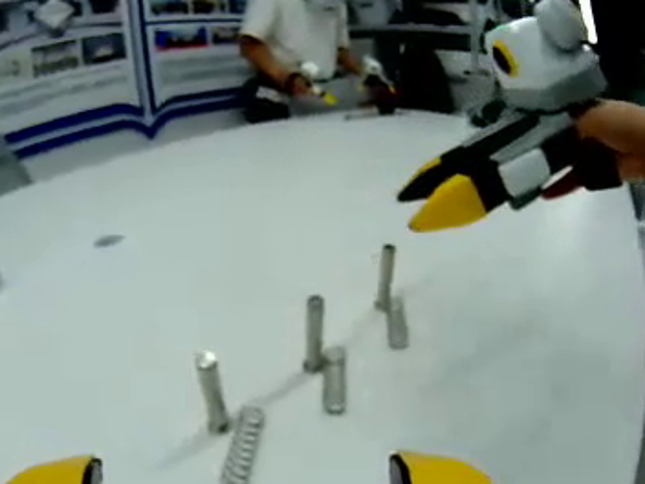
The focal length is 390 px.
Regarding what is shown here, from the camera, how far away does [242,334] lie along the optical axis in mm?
302

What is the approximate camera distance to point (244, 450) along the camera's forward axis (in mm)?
198

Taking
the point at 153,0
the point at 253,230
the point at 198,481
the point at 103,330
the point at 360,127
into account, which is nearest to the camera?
the point at 198,481

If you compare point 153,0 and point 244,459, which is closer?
point 244,459

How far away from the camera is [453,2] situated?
126.30 inches

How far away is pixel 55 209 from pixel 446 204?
2.175ft

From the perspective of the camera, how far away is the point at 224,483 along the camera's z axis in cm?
17.7

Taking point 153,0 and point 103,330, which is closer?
point 103,330

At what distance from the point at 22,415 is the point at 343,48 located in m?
1.905

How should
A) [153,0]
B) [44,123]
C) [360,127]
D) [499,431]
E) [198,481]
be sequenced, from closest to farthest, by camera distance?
[198,481]
[499,431]
[360,127]
[44,123]
[153,0]

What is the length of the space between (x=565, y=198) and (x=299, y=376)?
0.671 meters

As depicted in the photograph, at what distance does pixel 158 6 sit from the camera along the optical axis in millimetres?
1892

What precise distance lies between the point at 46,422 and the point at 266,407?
0.157 metres

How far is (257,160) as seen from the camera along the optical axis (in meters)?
0.823

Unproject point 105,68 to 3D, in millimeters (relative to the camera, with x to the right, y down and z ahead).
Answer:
(-1160, -1022, 1793)

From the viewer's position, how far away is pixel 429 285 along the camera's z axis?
374mm

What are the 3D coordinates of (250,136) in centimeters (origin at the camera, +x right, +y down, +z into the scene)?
(-20.1, -31.0, 109.4)

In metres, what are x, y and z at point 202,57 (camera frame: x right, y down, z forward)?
(-0.719, -1.220, 2.249)

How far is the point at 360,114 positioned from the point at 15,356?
148.7cm

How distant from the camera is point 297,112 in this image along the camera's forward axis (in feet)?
5.037

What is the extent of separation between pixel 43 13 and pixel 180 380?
2178 mm

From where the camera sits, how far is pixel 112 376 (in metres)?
0.246

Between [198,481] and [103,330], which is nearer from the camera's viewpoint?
[198,481]
